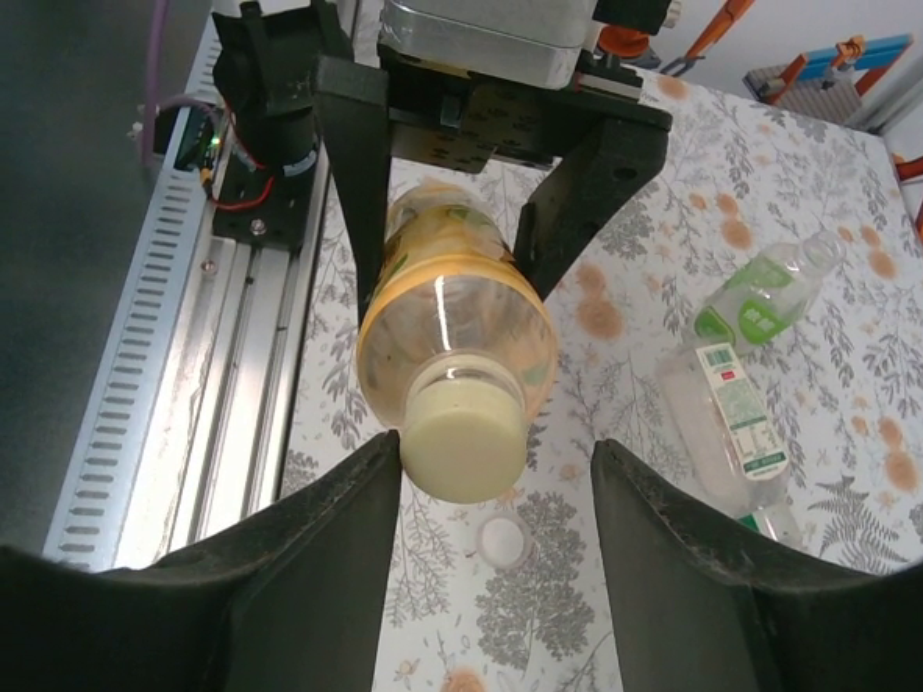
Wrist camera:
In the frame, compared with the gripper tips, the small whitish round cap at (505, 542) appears lower.
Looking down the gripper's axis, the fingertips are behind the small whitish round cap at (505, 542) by 11.9 cm.
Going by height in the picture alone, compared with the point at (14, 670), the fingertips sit higher.
